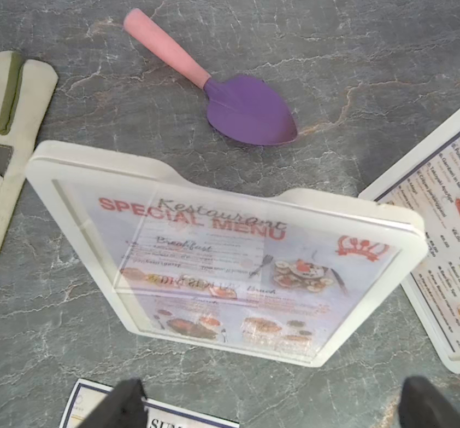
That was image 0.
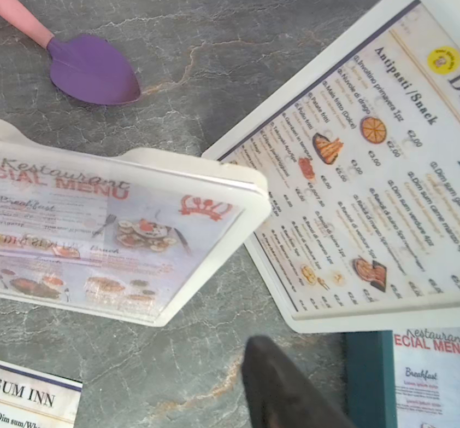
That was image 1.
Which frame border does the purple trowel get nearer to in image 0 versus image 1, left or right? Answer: right
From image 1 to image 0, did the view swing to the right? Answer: no
